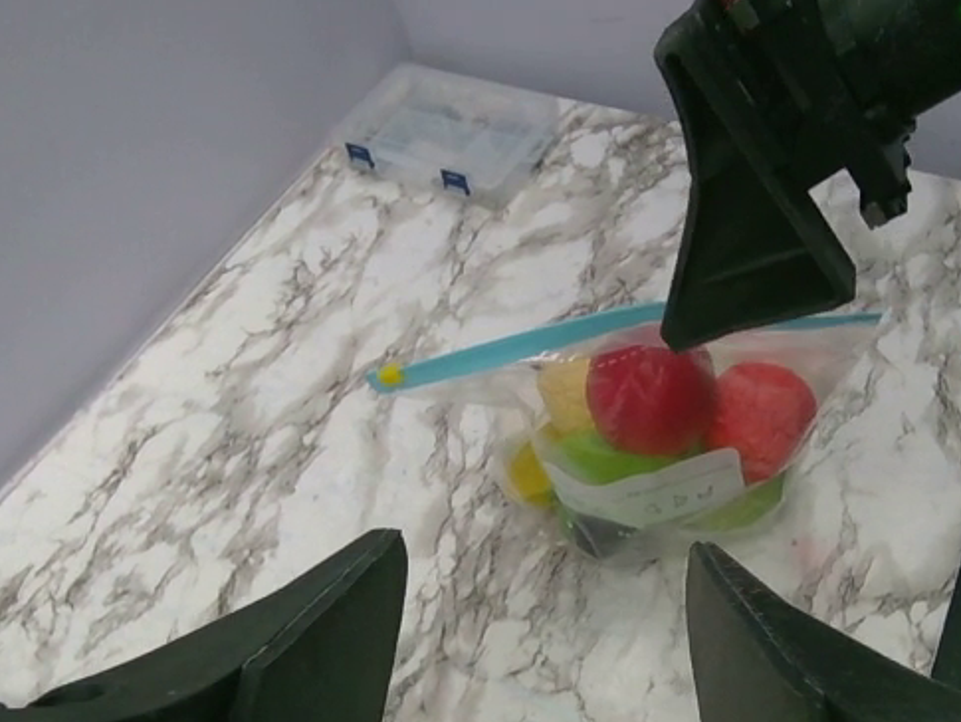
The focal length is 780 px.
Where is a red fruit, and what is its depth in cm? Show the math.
Position in the image: (767, 405)
Endpoints: (729, 447), (795, 373)
Size in the image = √((795 - 729)² + (447 - 373)²) = 99 px
Actual size ≈ 5.3 cm
Depth = focal length × actual size / size in the image = 780 × 5.3 / 99 = 41.8 cm
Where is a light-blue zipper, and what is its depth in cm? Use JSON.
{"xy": [512, 350], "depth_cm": 38.6}
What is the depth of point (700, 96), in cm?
22.6
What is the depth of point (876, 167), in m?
0.243
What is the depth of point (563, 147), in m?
0.801
